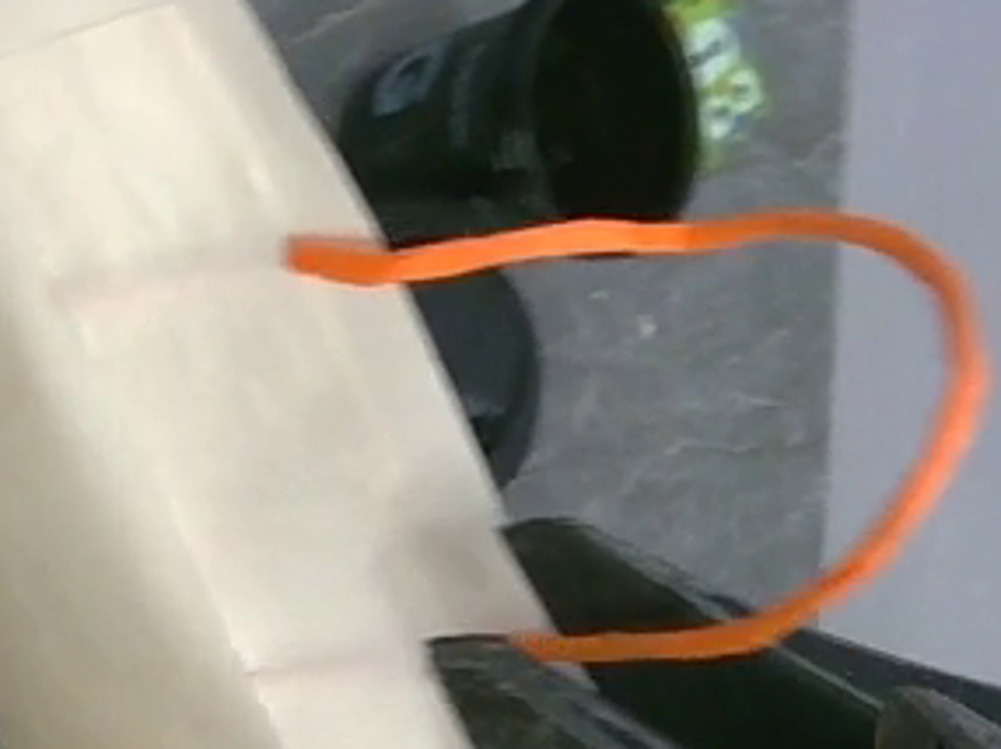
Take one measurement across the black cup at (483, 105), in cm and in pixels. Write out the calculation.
Actual span ≈ 12.0 cm
Opposite edges: (343, 114), (692, 92)
Span in the image = √((692 - 343)² + (114 - 92)²) = 350 px
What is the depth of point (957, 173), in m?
0.756
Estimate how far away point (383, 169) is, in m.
0.523
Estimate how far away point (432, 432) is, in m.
0.237
